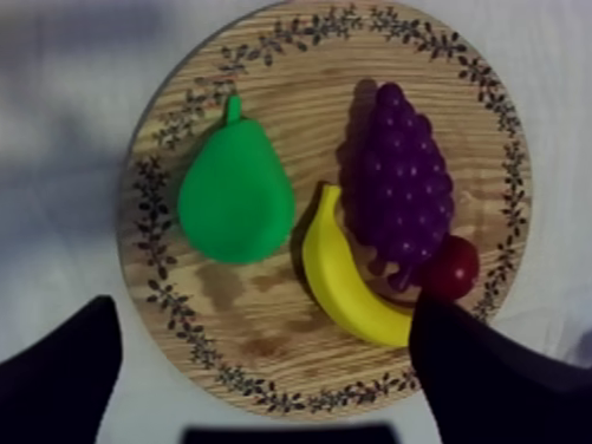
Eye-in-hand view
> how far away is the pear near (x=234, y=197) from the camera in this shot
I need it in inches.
10.2 in
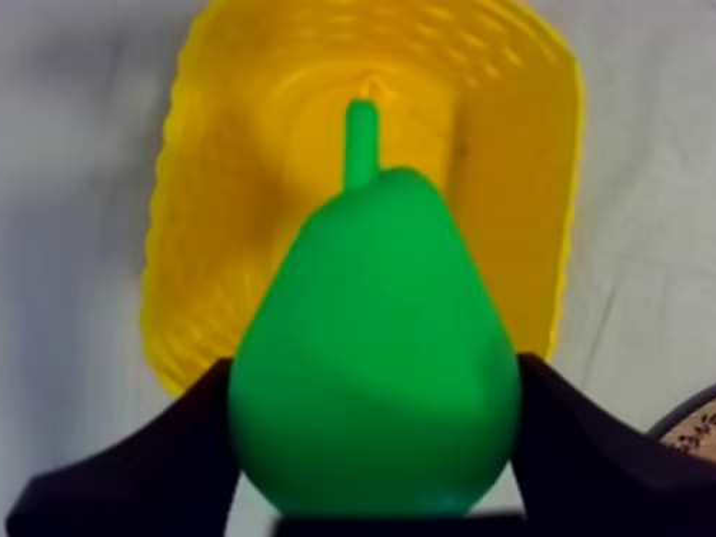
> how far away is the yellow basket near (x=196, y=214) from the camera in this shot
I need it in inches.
10.5 in
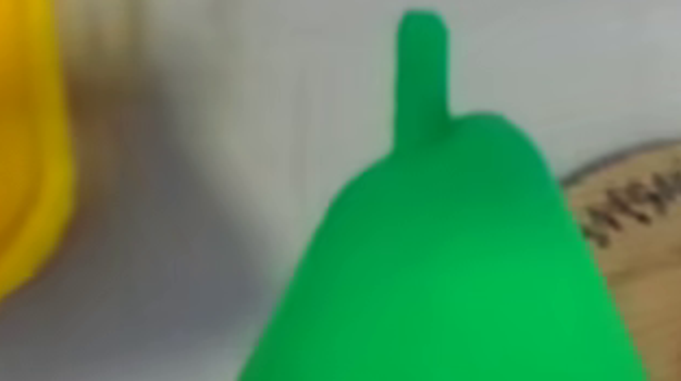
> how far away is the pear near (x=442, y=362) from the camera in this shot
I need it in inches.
4.2 in
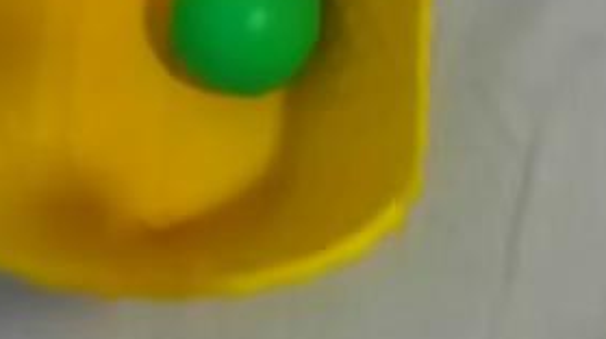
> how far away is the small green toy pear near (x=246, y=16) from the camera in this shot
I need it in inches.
13.8 in
